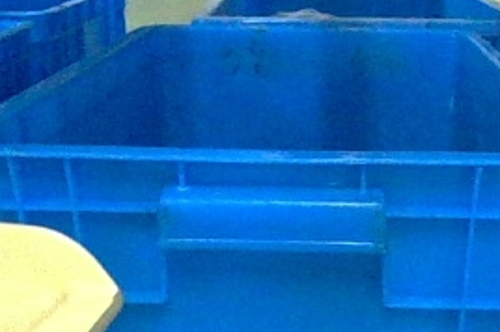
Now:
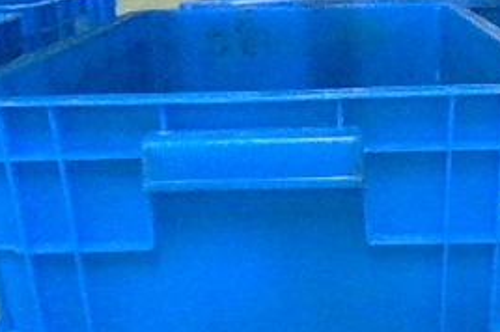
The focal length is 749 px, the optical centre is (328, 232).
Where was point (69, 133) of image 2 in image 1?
[85, 183]
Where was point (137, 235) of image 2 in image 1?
[149, 287]
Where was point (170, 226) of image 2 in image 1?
[184, 280]
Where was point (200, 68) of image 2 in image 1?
[211, 84]
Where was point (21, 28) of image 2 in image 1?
[31, 37]
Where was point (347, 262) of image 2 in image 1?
[362, 322]
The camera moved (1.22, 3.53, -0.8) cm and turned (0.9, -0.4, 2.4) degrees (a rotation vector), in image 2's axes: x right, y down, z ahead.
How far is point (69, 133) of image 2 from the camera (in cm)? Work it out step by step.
Match in image 1: (85, 183)
Lens distortion: small
Corrected for the turn = (85, 183) rotated by (-0.9, 0.4, -2.4) degrees = (89, 205)
Disparity in y = 205 - 133 = 72 px
Pixels from centre = 205 - 232 = -27 px
Depth = (focal length · move down - pixels from centre · move ahead) / disparity = (749 · 3.53 - (-27) · (-0.8)) / 72 = (2643.97 - 21.6) / 72 = 2622.37 / 72 = 36.4 cm
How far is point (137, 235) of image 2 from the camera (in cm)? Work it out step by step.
Match in image 1: (149, 287)
Lens distortion: small
Corrected for the turn = (149, 287) rotated by (-0.9, 0.4, -2.4) degrees = (157, 306)
Disparity in y = 306 - 235 = 71 px
Pixels from centre = 306 - 232 = 74 px
Depth = (focal length · move down - pixels from centre · move ahead) / disparity = (749 · 3.53 - 74 · (-0.8)) / 71 = (2643.97 - (-59.2)) / 71 = 2703.17 / 71 = 38.1 cm
